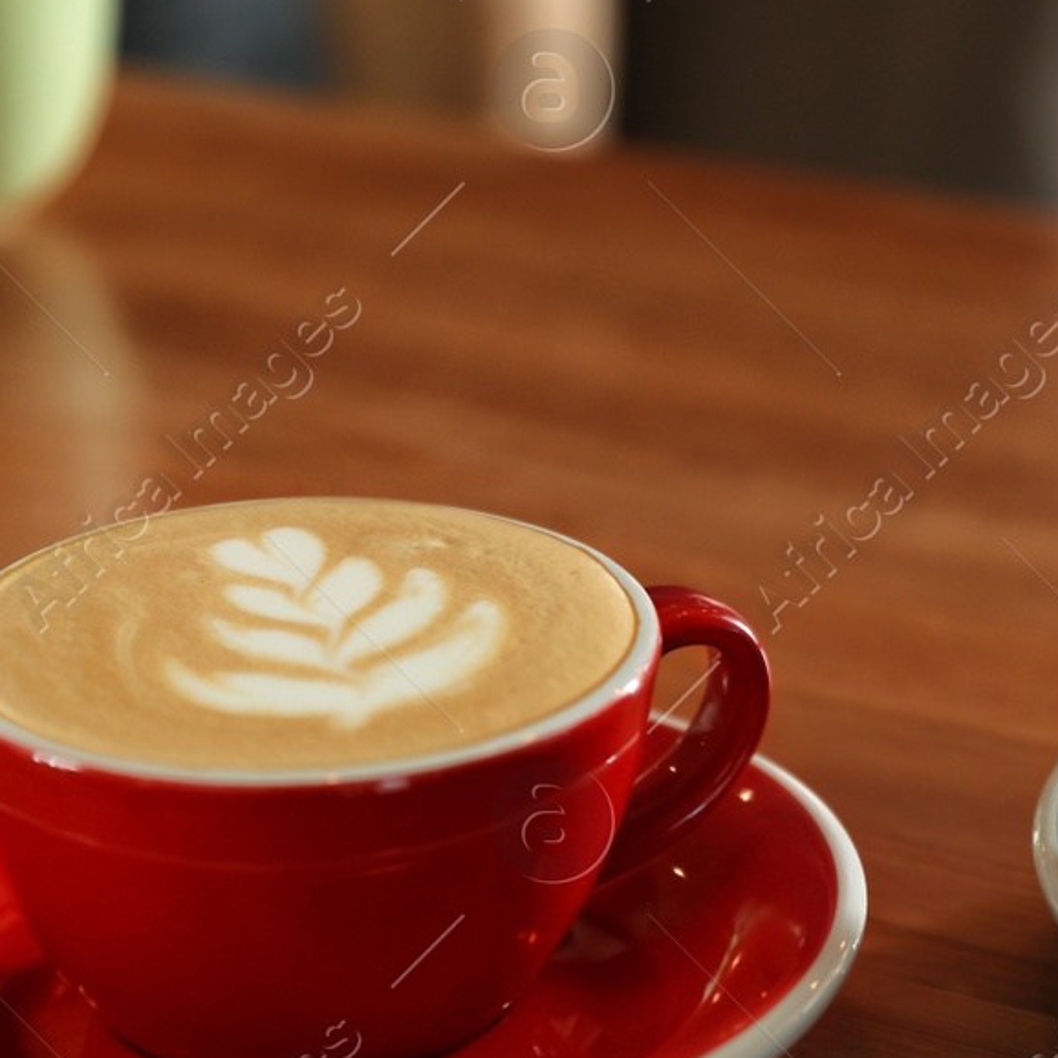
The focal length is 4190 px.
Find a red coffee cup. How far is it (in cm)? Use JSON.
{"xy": [348, 857], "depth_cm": 52.9}
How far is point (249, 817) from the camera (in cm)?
52.4
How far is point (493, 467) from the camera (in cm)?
79.2
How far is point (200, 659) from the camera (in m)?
0.548
